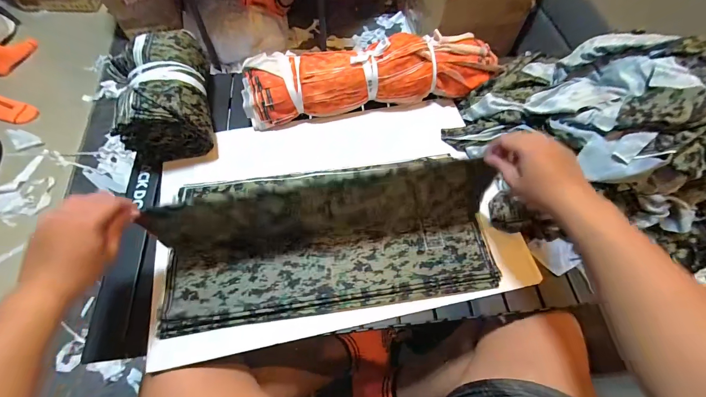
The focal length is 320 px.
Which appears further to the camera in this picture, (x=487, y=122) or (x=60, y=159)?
(x=60, y=159)

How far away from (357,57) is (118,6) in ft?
4.354

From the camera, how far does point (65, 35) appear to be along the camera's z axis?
57.93 inches

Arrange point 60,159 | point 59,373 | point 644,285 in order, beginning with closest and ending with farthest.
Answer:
point 644,285, point 59,373, point 60,159

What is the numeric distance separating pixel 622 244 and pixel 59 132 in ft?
6.820

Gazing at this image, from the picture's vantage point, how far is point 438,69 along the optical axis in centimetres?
67.3

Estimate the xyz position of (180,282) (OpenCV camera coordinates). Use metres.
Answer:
(-0.272, 0.133, 0.502)

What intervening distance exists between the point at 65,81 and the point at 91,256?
1653 millimetres

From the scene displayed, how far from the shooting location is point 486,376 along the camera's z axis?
1.617ft

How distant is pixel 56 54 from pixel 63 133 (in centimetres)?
35.5

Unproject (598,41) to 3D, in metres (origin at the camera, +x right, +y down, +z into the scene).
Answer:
(0.450, -0.287, 0.584)

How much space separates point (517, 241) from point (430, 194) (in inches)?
7.55

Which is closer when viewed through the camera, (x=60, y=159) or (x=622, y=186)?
(x=622, y=186)

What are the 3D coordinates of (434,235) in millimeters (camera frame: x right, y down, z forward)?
(142, 64, 554)

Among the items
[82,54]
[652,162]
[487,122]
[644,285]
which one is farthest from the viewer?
[82,54]

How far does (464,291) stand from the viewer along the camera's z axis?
1.671ft

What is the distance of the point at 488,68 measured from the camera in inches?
27.61

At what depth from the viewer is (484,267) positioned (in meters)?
0.525

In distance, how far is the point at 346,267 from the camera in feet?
1.713

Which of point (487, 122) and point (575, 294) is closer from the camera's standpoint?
point (575, 294)

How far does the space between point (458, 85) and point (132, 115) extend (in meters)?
0.618

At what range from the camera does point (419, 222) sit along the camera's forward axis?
555 mm

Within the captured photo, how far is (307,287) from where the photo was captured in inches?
19.90
